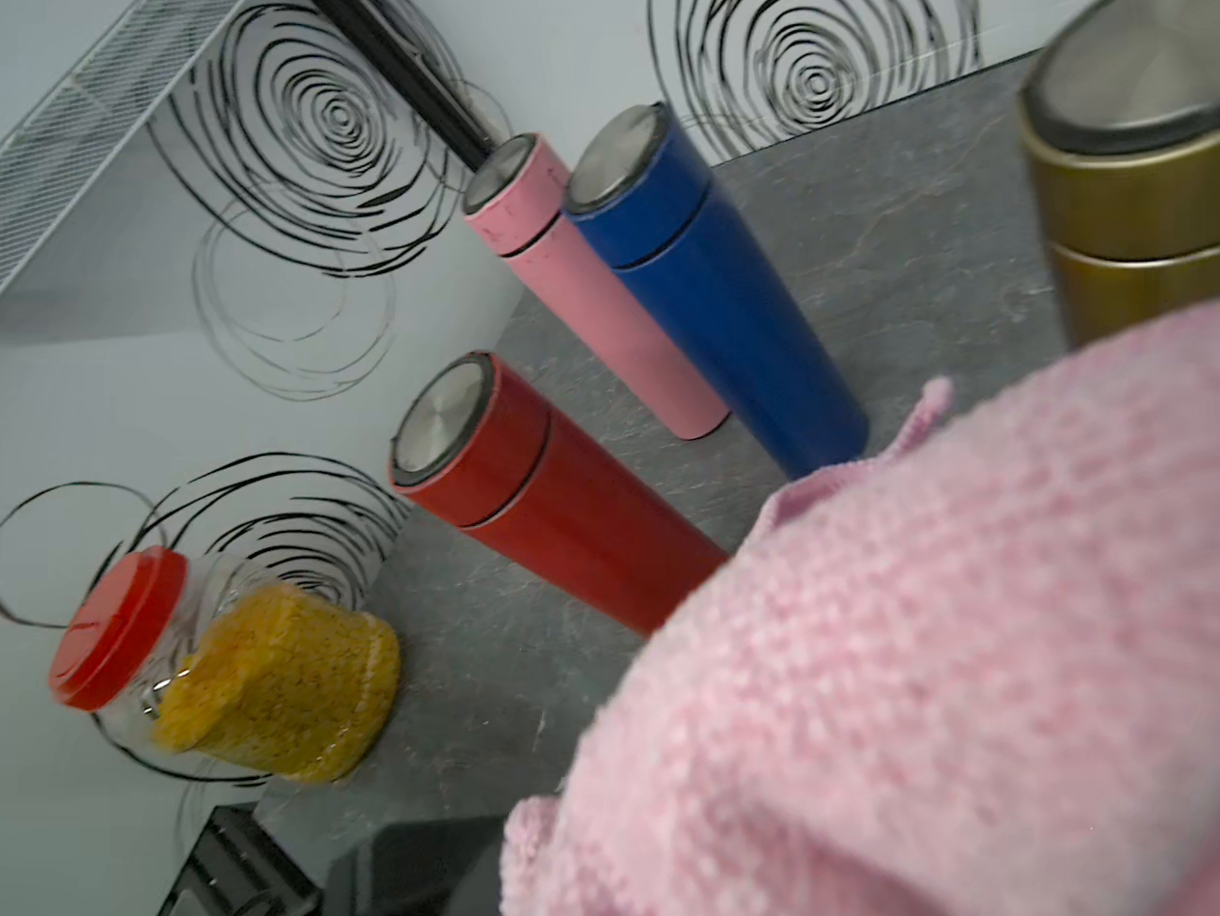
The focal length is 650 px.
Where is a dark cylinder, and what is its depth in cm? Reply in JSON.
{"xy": [653, 211], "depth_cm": 27.1}
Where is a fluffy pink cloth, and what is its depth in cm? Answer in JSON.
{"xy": [1045, 710], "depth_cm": 4.5}
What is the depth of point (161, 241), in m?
0.600
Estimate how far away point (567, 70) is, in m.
0.718
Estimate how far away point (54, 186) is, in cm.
52.5
